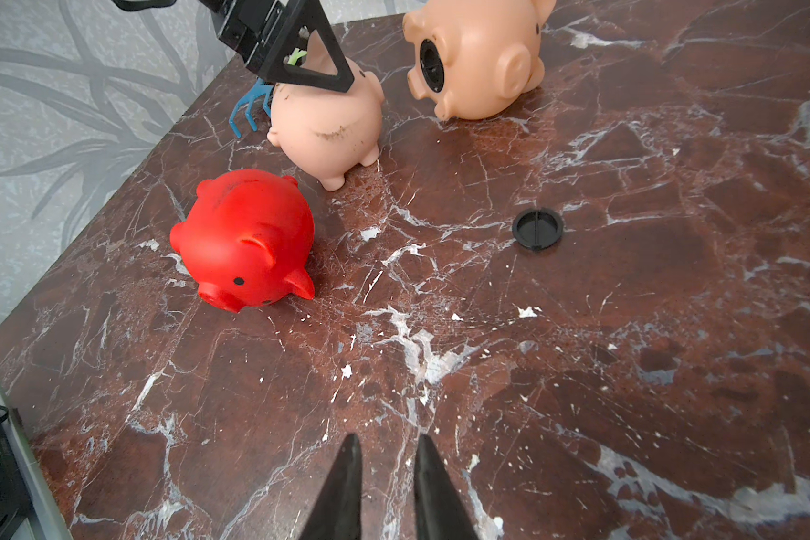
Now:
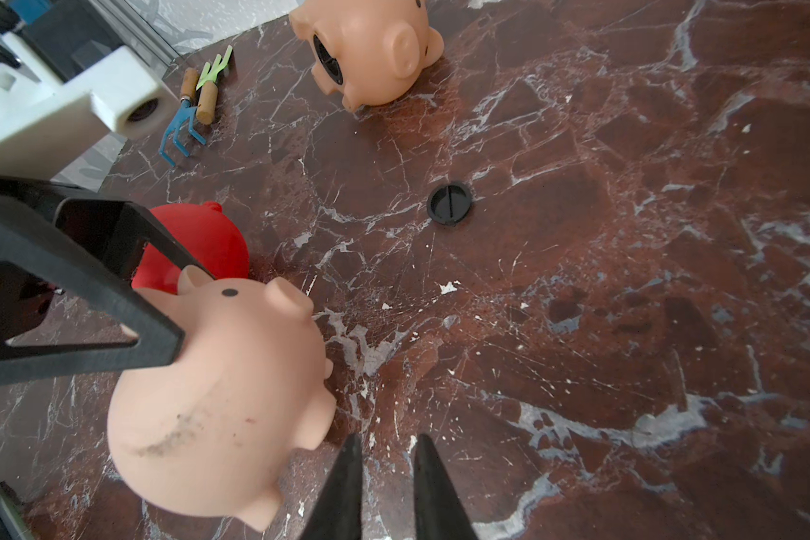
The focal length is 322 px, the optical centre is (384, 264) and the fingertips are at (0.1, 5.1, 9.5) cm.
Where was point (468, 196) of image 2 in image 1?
[558, 226]
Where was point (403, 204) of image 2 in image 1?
[483, 220]
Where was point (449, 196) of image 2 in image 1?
[536, 221]
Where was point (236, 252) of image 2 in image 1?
[305, 228]
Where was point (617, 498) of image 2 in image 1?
out of view
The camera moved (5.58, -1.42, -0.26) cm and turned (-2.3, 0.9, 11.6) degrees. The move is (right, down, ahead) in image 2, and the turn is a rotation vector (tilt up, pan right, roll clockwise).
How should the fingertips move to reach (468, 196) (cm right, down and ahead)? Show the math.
Match in image 1: (558, 226)
Lens distortion: small
With the camera's turn undone = (558, 226) rotated by (2.3, -0.9, -11.6) degrees = (540, 179)
Shift in x = 540 − 468 = 72 px
Pixels from centre = 540 − 384 = 156 px
Depth = (focal length × move right − pixels from centre × move ahead) ÷ shift = (322 × 5.58 − 156 × (-0.26)) ÷ 72 = (1796.76 − (-40.56)) ÷ 72 = 1837.32 ÷ 72 = 25.5 cm
Right of the camera ≈ 6.7 cm
Down from the camera ≈ -5.0 cm
From the fingertips = (right, down, depth) − fingertips = (6.7, -5.0, 25.5) − (0.1, 5.1, 9.5) = (6.6, -10.1, 16.0) cm
Would the fingertips close on that exact spot? no
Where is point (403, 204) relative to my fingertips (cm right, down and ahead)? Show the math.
Match in image 1: (483, 220)
Lens distortion: small
With the camera's turn undone = (483, 220) rotated by (2.3, -0.9, -11.6) degrees = (466, 188)
Shift in x = 466 − 403 = 63 px
Pixels from centre = 466 − 384 = 82 px
Depth = (focal length × move right − pixels from centre × move ahead) ÷ shift = (322 × 5.58 − 82 × (-0.26)) ÷ 63 = (1796.76 − (-21.32)) ÷ 63 = 1818.08 ÷ 63 = 28.9 cm
Right of the camera ≈ 1.7 cm
Down from the camera ≈ -5.0 cm
From the fingertips = (right, down, depth) − fingertips = (1.7, -5.0, 28.9) − (0.1, 5.1, 9.5) = (1.6, -10.1, 19.4) cm
Would the fingertips close on that exact spot? no
